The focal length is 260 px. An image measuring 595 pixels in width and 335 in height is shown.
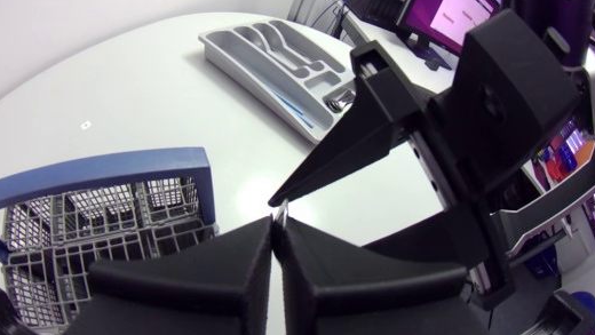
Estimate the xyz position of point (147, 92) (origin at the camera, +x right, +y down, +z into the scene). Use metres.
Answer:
(-0.288, -0.145, 0.423)

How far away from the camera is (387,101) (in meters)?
0.115

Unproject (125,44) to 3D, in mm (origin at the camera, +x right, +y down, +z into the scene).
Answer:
(-420, -304, 483)

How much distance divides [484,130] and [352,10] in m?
1.343

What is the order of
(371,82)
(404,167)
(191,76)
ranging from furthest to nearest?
(404,167) > (191,76) > (371,82)

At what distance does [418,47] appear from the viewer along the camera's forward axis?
47.04 inches

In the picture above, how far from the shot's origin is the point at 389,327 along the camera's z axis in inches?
1.48

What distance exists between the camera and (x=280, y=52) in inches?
25.13

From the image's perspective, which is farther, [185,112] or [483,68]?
[185,112]

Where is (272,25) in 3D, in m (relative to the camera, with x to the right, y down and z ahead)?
(-0.061, -0.381, 0.622)

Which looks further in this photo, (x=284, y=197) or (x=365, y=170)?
(x=365, y=170)

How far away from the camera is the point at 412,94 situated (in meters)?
0.116

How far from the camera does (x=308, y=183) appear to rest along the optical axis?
13.0 cm

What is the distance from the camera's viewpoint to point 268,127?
47.3 cm

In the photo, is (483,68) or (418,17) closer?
(483,68)

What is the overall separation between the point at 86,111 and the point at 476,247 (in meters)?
0.546

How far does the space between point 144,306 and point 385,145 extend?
0.122 m

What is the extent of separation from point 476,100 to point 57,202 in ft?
1.008

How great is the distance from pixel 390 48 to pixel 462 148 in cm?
111.5

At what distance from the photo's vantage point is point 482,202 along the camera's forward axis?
9.6 cm

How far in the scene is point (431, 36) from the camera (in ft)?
3.403

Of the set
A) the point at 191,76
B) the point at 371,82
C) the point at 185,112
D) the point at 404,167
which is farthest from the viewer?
the point at 404,167

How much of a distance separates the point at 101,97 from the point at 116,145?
0.440 ft
